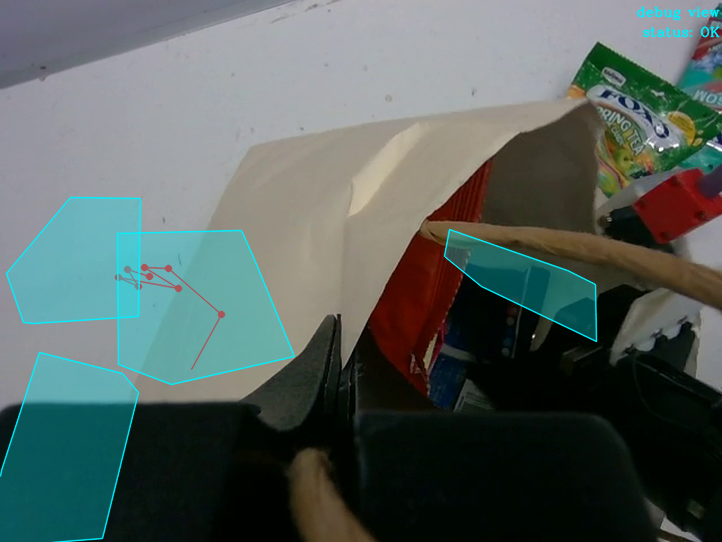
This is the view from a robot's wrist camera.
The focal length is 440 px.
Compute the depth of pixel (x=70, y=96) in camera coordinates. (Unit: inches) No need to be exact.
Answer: 20
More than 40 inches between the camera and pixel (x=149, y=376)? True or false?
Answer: False
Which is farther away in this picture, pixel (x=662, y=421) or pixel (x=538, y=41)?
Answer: pixel (x=538, y=41)
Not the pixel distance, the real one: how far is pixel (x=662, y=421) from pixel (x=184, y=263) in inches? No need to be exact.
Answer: 16
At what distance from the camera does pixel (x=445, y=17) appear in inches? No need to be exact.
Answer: 19
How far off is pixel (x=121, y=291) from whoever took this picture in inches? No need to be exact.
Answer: 18
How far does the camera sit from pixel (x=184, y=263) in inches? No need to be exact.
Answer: 18
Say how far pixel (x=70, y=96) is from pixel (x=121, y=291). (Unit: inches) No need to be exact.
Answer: 10
